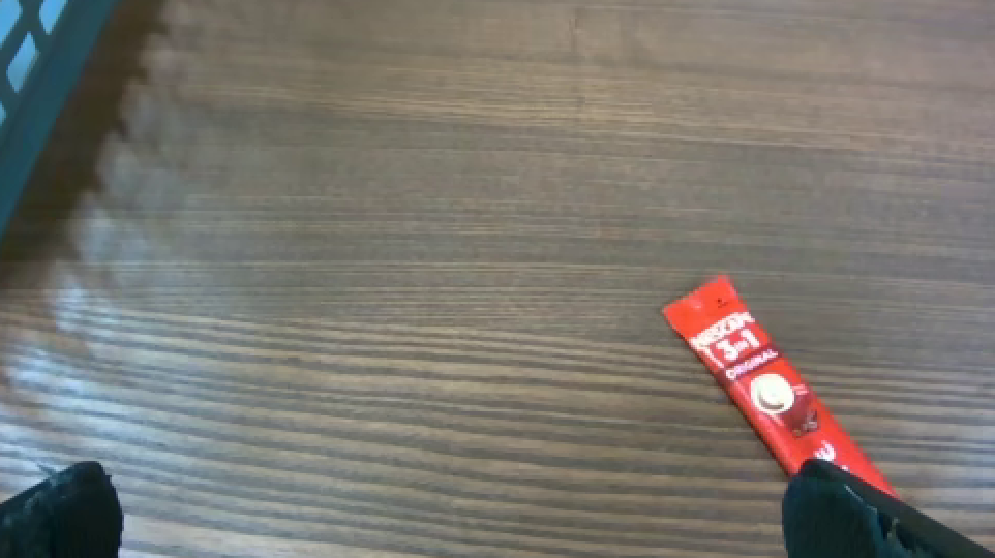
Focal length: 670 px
tool tip to the small red packet located at (795, 424), distance please
About 216 millimetres from the small red packet located at (795, 424).
